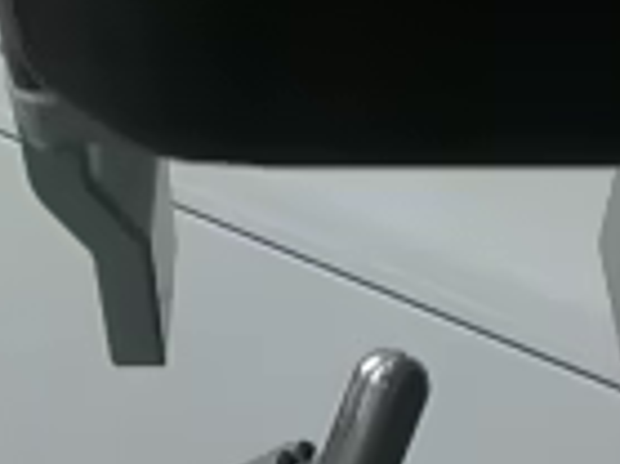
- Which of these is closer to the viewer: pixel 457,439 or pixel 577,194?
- pixel 457,439
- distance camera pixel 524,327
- Looks like 4 feet.
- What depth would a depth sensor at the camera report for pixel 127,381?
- 4 feet or so.
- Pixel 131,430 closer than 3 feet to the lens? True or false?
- False.
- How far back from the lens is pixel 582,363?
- Somewhere near 4 feet.
